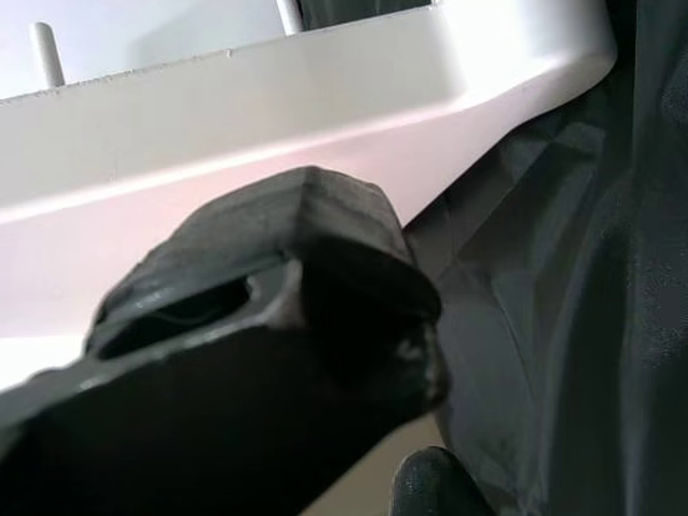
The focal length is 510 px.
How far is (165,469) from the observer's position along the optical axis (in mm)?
53

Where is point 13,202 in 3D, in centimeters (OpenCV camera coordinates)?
(-9.0, -1.5, 13.8)

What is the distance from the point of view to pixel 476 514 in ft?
0.29

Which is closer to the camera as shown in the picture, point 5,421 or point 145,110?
point 5,421

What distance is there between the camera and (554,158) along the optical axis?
0.584 ft

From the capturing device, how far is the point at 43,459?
1.92 inches

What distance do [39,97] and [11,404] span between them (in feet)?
0.39

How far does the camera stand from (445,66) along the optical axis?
156 mm

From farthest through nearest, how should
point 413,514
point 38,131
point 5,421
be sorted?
point 38,131
point 413,514
point 5,421

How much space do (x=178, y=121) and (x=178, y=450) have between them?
10.8cm

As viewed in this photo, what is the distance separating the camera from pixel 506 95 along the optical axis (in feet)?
0.48

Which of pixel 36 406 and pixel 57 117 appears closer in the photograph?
pixel 36 406

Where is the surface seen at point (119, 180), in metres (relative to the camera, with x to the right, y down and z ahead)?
(-0.062, -0.021, 0.139)

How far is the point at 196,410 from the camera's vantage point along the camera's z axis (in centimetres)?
5.3

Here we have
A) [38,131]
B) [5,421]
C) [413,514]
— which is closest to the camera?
[5,421]

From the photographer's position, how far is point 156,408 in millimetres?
52

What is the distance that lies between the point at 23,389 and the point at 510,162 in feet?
0.60

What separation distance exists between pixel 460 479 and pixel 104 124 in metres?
0.12

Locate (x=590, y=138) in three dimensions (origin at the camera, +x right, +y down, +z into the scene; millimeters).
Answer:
(78, -38, 162)

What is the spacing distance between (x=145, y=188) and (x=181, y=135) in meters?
0.02

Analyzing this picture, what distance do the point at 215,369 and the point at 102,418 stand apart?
0.01m

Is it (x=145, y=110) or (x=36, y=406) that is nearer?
(x=36, y=406)

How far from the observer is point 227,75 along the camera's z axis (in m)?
0.14
